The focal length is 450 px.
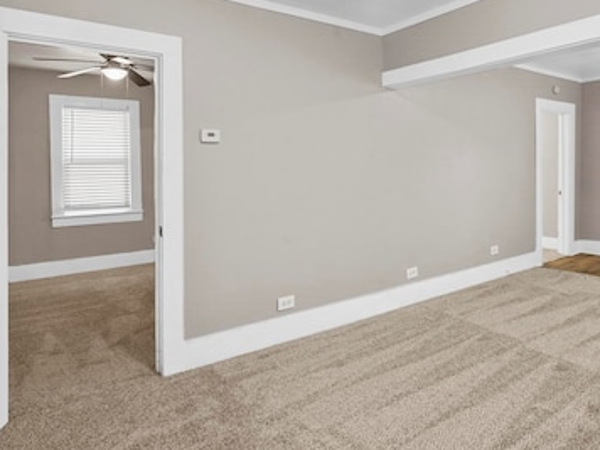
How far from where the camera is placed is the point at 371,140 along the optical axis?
3952 mm

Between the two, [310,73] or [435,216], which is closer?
[310,73]

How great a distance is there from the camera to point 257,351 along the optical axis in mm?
3538

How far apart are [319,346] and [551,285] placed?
8.99ft

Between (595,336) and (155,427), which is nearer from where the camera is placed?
(155,427)

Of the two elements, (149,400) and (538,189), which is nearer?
(149,400)

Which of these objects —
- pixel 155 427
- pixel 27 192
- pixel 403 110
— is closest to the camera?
pixel 155 427

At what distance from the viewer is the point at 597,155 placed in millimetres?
5699

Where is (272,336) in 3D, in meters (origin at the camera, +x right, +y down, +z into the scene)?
(-0.17, 0.83, 3.62)

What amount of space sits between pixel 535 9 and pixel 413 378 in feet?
8.16

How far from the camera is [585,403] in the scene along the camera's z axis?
7.70 feet

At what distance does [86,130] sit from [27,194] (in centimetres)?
101

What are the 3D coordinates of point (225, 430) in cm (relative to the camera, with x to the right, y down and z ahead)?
(-35, 104, 254)

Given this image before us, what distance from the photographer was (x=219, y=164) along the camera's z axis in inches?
131

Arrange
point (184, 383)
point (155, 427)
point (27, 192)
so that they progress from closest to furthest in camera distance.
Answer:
point (155, 427) < point (184, 383) < point (27, 192)

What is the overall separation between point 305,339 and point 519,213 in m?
3.15

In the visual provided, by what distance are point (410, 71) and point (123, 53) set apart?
2.12 meters

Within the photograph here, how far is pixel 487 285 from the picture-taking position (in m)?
4.67

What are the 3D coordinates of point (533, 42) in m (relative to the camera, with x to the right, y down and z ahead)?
(1.49, -1.16, 2.54)

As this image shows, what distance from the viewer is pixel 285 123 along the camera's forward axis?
11.6ft

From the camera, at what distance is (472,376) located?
2.79 m

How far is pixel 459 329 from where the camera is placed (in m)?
3.56

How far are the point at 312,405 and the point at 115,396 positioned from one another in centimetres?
119
